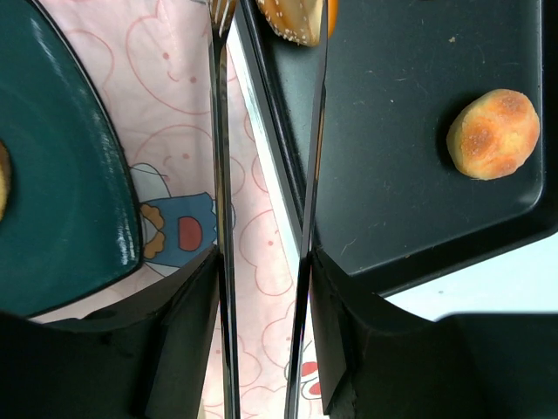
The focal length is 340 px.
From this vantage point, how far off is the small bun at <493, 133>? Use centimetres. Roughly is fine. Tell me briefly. From the viewpoint of this photo, the small bun at <493, 133> is 24 centimetres away.
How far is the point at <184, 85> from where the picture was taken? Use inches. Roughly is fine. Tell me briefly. The point at <184, 85> lies at roughly 9 inches from the camera.
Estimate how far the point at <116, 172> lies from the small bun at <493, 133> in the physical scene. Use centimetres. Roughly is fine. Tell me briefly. The distance from the small bun at <493, 133> to the point at <116, 172> is 25 centimetres.
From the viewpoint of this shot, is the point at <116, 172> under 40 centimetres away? yes
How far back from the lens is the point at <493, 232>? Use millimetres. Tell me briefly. The estimated depth of the point at <493, 232> from the camera is 295 millimetres.
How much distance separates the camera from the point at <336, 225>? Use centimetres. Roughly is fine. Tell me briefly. The point at <336, 225> is at a depth of 27 centimetres.
